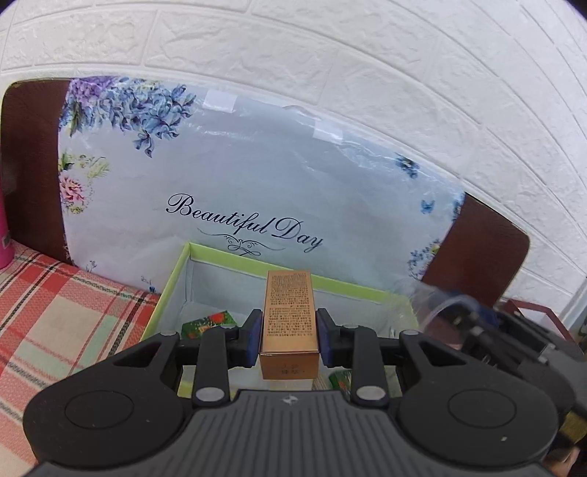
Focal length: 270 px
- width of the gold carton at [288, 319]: 2.6 cm.
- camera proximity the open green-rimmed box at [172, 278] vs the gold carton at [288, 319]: The gold carton.
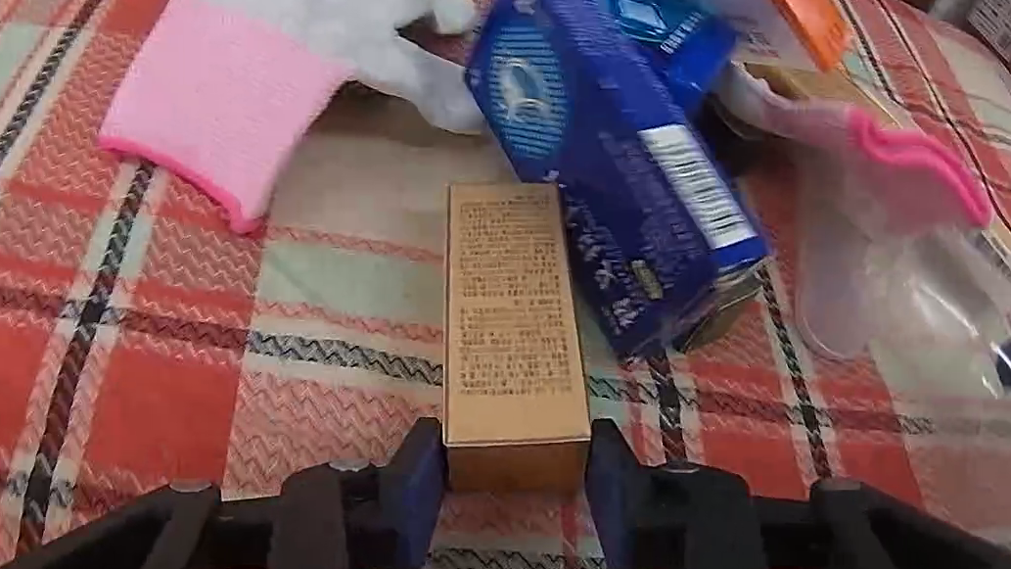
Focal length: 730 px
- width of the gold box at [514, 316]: 2.8 cm.
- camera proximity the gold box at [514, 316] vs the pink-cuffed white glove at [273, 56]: The gold box.
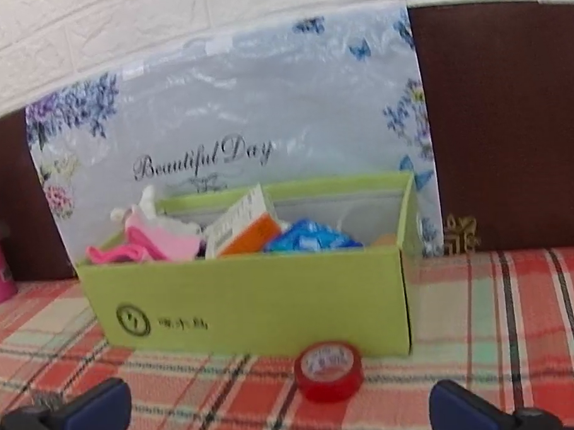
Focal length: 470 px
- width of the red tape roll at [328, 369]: 4.6 cm.
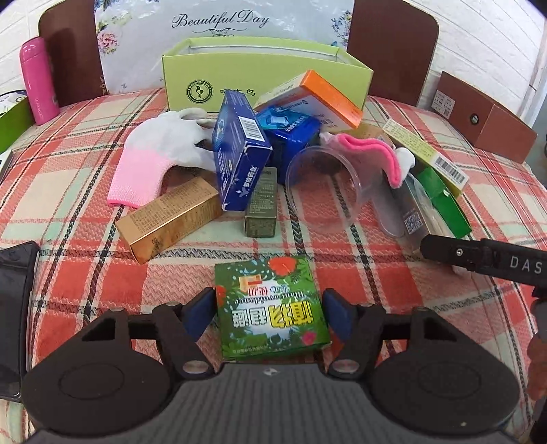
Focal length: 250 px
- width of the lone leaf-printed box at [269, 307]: 5.6 cm.
